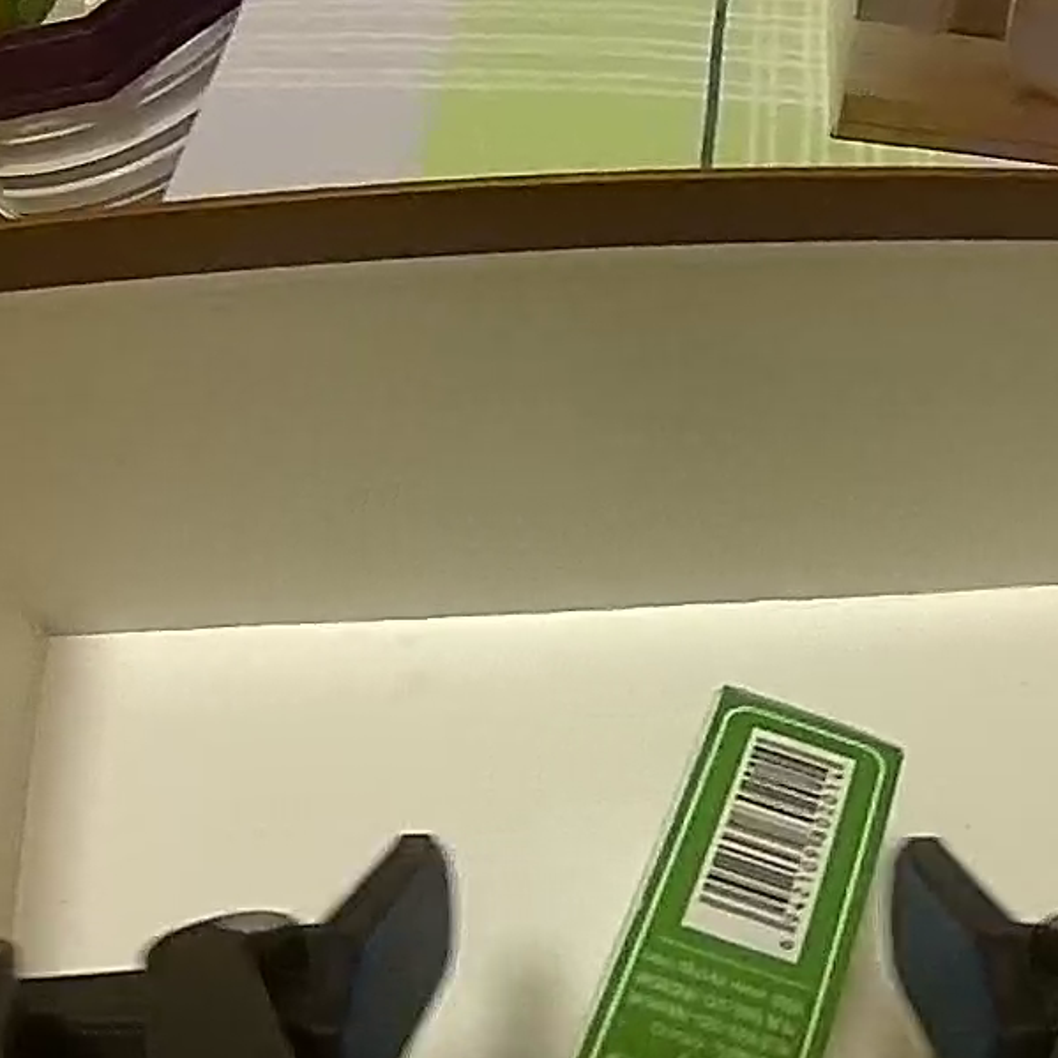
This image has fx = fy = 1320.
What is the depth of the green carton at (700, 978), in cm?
16.9
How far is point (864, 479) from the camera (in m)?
0.224
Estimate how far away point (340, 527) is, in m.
0.224
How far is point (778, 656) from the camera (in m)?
0.255
